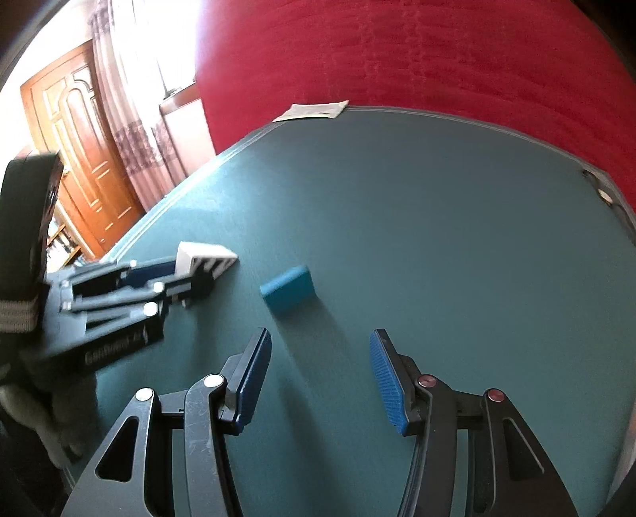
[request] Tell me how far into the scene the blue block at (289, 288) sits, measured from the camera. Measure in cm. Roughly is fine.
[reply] The blue block at (289, 288) sits about 14 cm away.
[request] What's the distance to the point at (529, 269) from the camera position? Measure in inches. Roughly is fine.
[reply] That's 5 in.
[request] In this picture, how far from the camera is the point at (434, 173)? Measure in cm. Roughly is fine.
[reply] Around 23 cm.
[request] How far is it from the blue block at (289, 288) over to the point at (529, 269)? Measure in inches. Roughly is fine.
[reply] Estimated: 7 in.
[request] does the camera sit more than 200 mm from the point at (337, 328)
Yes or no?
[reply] No.
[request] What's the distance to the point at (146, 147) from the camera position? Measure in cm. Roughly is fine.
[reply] It's 137 cm away.
